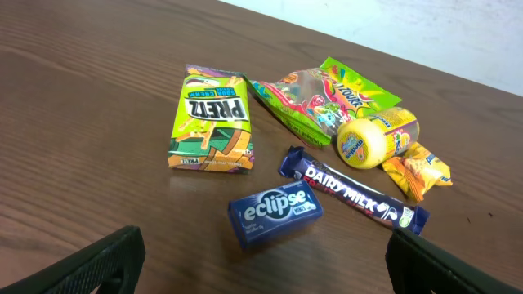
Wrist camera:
Query: Where is the blue eclipse tin seen at [274, 214] left-right relative to the gripper fingers, and how far?
Result: Centering the tool tip on the blue eclipse tin seen at [274, 214] calls for a sideways translation of 0.9 cm right.
Query: I need the approach-axis distance from the fingertips to the gummy bag seen at [315, 97].
Result: Depth-wise, along the approach, the gummy bag seen at [315, 97] lies in front of the fingers by 26.5 cm.
Query: In a straight line, how far is the Dairy Milk bar seen at [351, 194] from the fingertips?
Result: Distance from the claw tips to the Dairy Milk bar seen at [351, 194] is estimated at 18.4 cm.
Query: The gummy bag seen at [315, 97] is on the left or the right of the end effector?
Result: Horizontally, the gummy bag seen at [315, 97] is offset from the gripper to the right.
Query: Are you pointing at the green Pretz box seen at [211, 121] closely enough that the miss is under 4 cm? Write 1 for yes and 0 for no.
Result: 0
Query: Sideways distance, fingertips to the yellow packet seen at [417, 170]?
Result: The off-center distance of the yellow packet seen at [417, 170] from the gripper centerline is 16.2 cm right.
Query: Along the gripper's forward direction, how far do the fingertips have left to the blue eclipse tin seen at [274, 214]?
Result: Only counting the approach direction, the blue eclipse tin seen at [274, 214] is forward of the fingertip plane by 10.4 cm.
